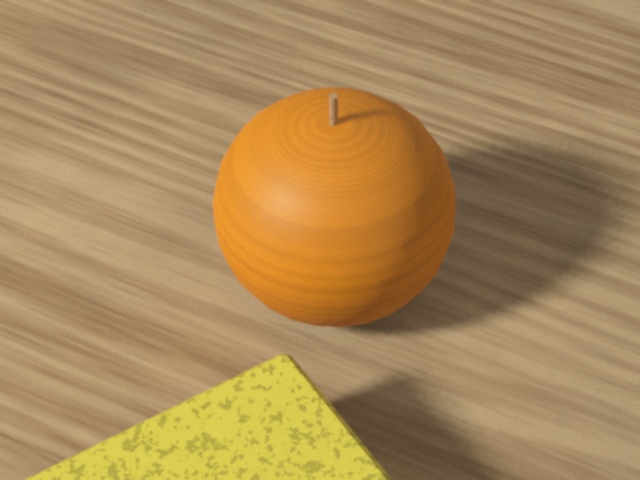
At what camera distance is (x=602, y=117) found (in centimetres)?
53.8

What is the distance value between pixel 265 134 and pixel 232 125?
99 mm

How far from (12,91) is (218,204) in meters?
0.138

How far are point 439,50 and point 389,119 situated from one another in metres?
0.130

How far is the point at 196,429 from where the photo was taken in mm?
406

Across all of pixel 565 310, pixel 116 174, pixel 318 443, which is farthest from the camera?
pixel 116 174

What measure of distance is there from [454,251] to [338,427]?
0.349 feet

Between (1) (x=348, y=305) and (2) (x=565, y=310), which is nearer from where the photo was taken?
(1) (x=348, y=305)

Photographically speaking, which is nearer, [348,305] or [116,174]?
[348,305]

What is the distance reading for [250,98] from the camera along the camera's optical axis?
54.8cm

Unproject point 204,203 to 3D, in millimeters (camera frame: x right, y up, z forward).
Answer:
(-38, 12, 511)

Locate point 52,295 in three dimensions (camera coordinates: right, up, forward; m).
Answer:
(-0.084, -0.017, 0.483)

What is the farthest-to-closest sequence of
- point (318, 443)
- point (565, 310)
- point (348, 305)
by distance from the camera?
point (565, 310), point (348, 305), point (318, 443)

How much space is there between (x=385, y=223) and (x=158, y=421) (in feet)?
0.273

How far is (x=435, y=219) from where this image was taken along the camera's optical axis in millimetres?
439

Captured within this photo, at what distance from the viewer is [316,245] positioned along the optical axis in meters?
0.427

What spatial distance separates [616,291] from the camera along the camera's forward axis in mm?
480

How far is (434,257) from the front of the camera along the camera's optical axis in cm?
44.6

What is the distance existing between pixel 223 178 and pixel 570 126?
0.146 m

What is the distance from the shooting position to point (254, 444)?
0.402 meters

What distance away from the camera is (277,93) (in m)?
0.549

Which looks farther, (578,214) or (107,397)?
(578,214)

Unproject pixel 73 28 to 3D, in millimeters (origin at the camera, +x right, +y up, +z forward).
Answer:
(-93, 79, 577)
